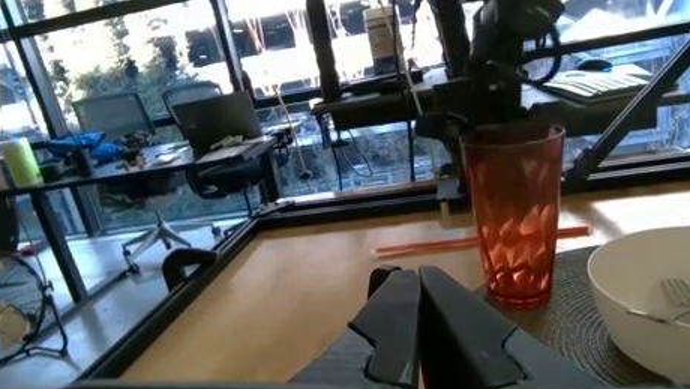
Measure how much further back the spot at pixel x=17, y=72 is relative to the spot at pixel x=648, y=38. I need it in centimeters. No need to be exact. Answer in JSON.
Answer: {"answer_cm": 71}
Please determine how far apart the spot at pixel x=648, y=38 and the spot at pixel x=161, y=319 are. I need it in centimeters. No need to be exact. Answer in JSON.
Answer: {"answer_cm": 348}
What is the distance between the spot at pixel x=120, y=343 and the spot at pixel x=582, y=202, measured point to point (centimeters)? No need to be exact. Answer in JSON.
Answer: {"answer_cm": 62}
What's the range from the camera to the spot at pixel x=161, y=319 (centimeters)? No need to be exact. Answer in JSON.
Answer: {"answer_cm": 58}
